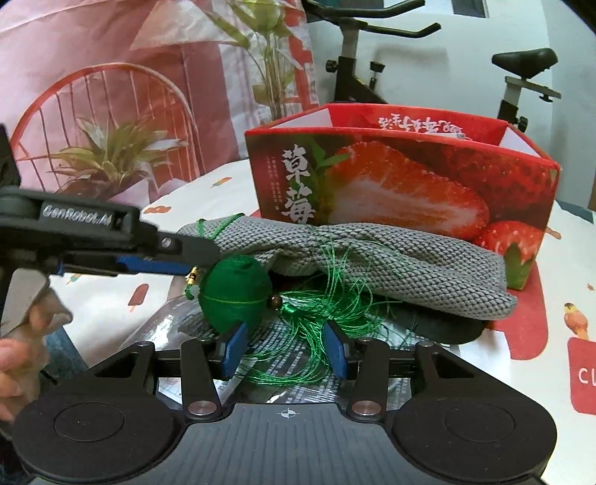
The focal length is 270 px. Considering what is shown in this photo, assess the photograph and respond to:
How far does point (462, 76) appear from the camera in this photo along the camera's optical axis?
0.77 m

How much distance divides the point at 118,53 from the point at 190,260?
0.48m

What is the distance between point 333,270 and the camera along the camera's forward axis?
198 mm

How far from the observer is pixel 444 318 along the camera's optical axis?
171mm

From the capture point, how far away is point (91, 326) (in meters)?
0.25

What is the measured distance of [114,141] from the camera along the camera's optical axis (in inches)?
15.82

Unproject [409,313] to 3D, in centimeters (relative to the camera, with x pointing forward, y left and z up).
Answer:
(18.1, -8.7, -3.7)

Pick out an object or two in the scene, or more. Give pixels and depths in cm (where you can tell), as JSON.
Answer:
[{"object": "printed plastic sheet", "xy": [282, 367], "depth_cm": 16.2}, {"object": "grey knit cloth", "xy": [391, 261], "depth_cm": 17.5}, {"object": "green tassel threads", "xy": [328, 298]}, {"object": "strawberry box", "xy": [402, 183], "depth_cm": 21.5}]

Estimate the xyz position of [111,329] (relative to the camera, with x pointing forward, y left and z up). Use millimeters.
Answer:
(245, 184, -72)

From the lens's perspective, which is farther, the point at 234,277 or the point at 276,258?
the point at 276,258

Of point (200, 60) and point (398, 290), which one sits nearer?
point (398, 290)

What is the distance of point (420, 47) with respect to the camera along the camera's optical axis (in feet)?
2.61

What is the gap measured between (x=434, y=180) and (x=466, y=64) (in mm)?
1075

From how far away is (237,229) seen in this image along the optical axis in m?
0.22

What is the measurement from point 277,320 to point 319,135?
163mm

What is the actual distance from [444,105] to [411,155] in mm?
1056

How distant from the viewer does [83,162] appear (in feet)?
1.20

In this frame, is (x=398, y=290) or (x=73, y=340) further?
(x=73, y=340)
